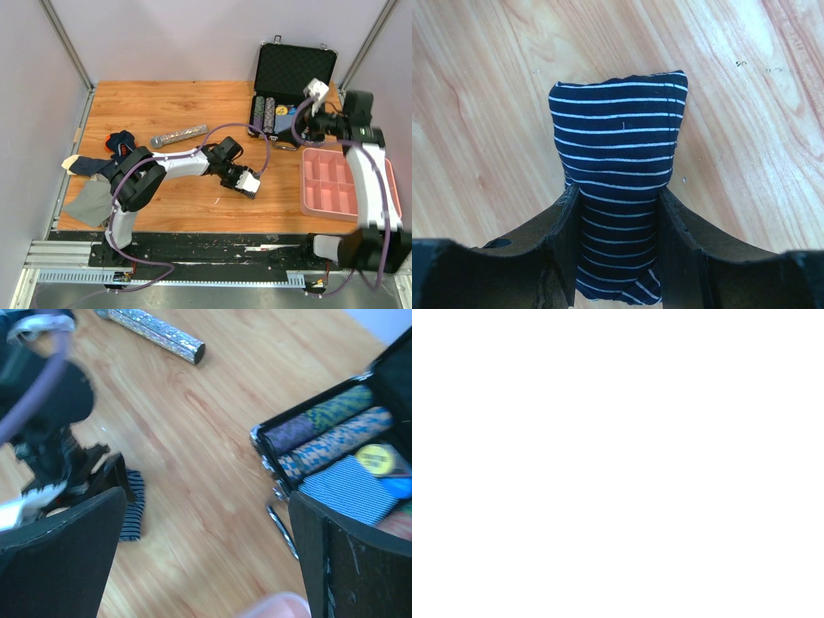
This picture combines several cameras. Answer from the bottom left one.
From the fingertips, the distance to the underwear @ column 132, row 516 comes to 27.3 cm.
